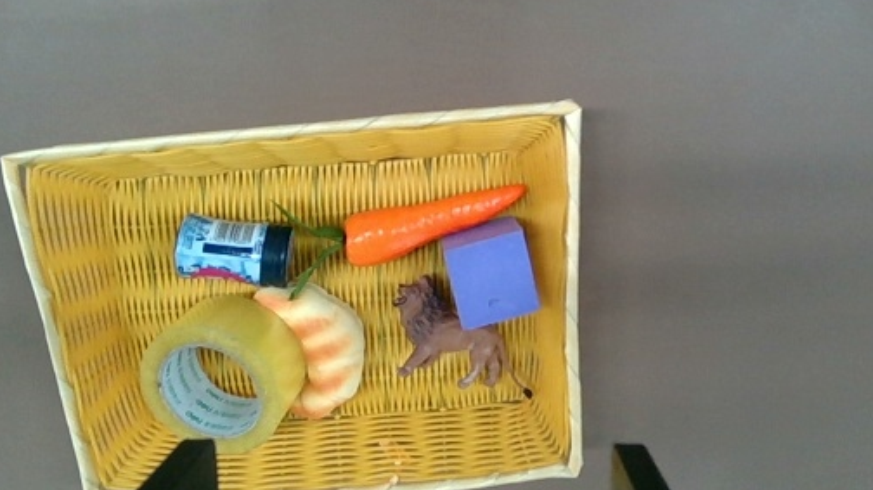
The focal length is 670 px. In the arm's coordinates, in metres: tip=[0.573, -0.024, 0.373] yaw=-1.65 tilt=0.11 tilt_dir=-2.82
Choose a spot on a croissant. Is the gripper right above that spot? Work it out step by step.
Croissant: at (328, 326)
Where the gripper would land: (425, 189)
Error right in the image ≈ -0.076 m
Error up in the image ≈ -0.099 m
Image right, in the arm's axes = (cos(yaw), sin(yaw)) = (cos(-1.65), sin(-1.65)) = (-0.079, -0.997)
Image up, in the arm's axes = (-sin(yaw), cos(yaw)) = (0.997, -0.079)
Move = error right · image right + error up · image up = -0.076 · (-0.079, -0.997) + (-0.099) · (0.997, -0.079) = (-0.093, 0.084) m
New position = tip + move = (0.573, -0.024) + (-0.093, 0.084) = (0.480, 0.060) m
Distance to move = √((-0.093)² + 0.084²) = 0.125 m
Lined up (within 0.02 m)? 0.125 ≥ 0.02, so no
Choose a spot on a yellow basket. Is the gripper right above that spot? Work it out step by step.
Yellow basket: at (97, 208)
Where the gripper would land: (425, 189)
Error right in the image ≈ -0.248 m
Error up in the image ≈ -0.008 m
Image right, in the arm's axes = (cos(yaw), sin(yaw)) = (cos(-1.65), sin(-1.65)) = (-0.079, -0.997)
Image up, in the arm's axes = (-sin(yaw), cos(yaw)) = (0.997, -0.079)
Move = error right · image right + error up · image up = -0.248 · (-0.079, -0.997) + (-0.008) · (0.997, -0.079) = (0.012, 0.248) m
New position = tip + move = (0.573, -0.024) + (0.012, 0.248) = (0.585, 0.224) m
Distance to move = √(0.012² + 0.248²) = 0.248 m
Lined up (within 0.02 m)? 0.248 ≥ 0.02, so no
